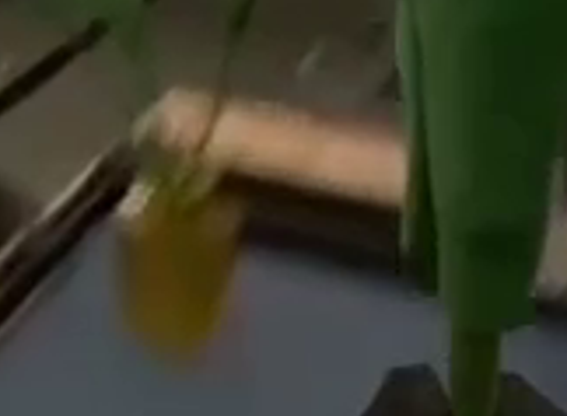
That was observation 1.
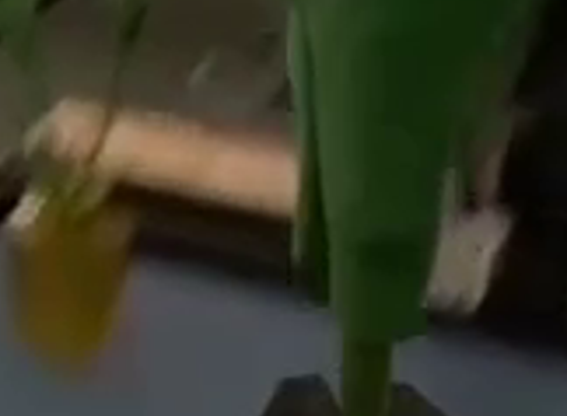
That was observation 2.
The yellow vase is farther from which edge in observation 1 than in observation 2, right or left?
left
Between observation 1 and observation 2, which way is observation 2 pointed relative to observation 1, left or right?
right
